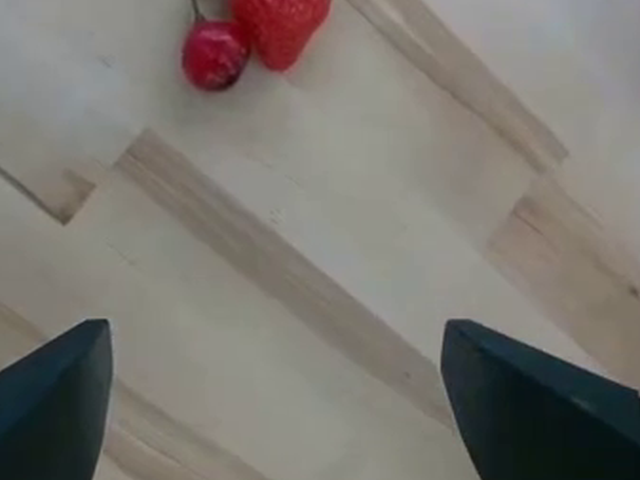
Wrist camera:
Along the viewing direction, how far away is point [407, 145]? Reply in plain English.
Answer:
Around 23.5cm.
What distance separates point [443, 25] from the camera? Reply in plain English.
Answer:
The depth is 23.6cm.
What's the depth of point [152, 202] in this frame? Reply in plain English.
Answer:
About 20.5cm.
